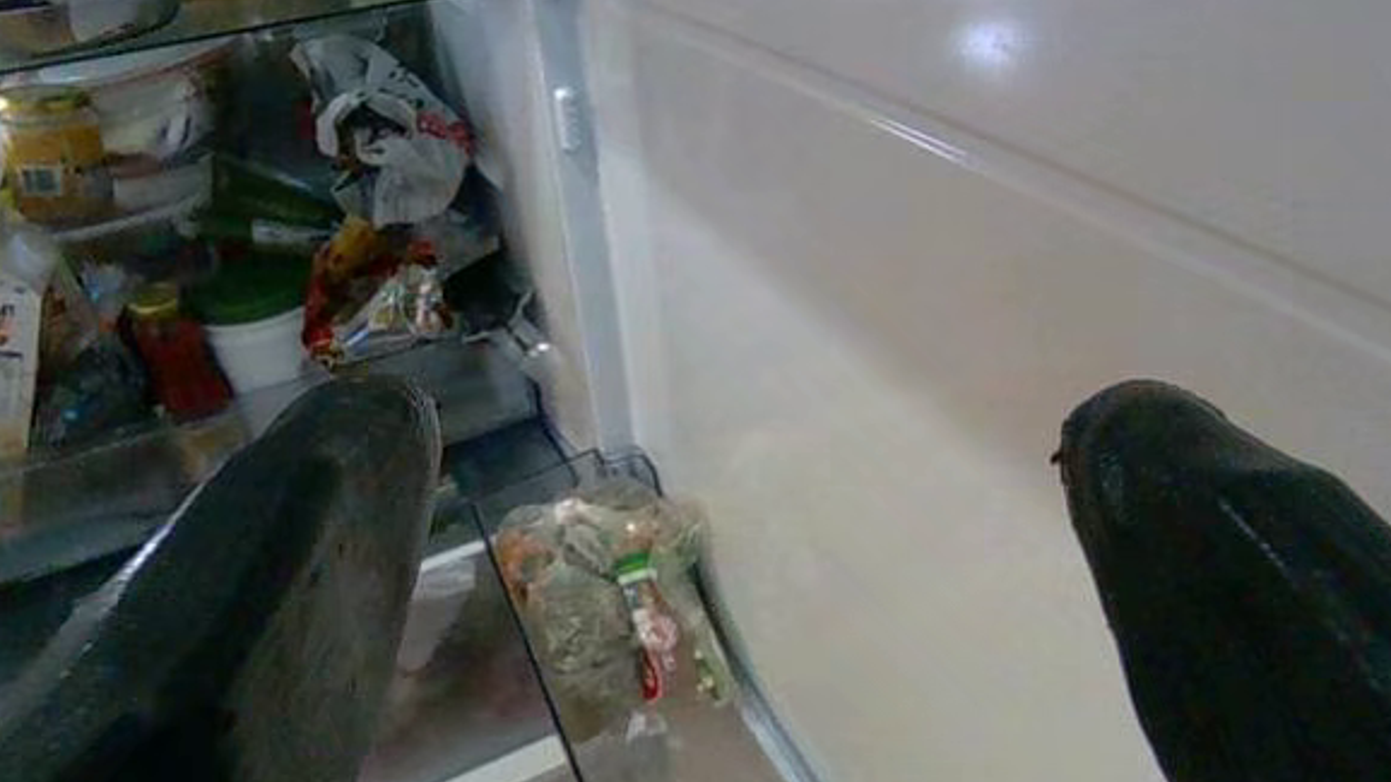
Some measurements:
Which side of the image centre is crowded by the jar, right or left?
Left.
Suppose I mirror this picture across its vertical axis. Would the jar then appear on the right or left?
Right.
